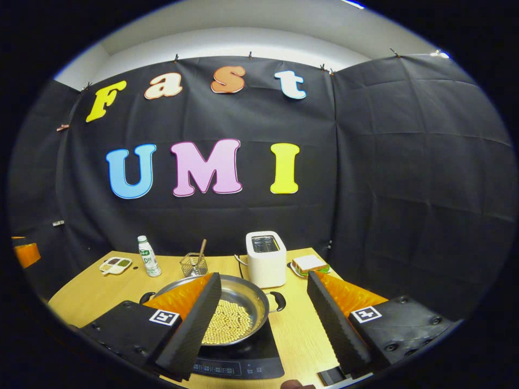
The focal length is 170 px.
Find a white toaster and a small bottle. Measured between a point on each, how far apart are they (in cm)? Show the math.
White toaster: pixel (266, 258), depth ≈ 50.8 cm
Small bottle: pixel (149, 256), depth ≈ 54.8 cm
Offset in the image plane ≈ 46.9 cm
Depth offset = 54.8 − 50.8 = 4.0 cm
Total distance = √(offset in the image plane² + depth offset²) = √(46.9² + 4.0²) = 47.1 cm
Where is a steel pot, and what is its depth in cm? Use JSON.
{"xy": [232, 313], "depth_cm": 34.5}
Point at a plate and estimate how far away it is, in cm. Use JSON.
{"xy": [295, 271], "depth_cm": 61.3}
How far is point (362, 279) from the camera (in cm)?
84.8
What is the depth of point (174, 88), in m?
0.770
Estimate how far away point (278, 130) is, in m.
0.967
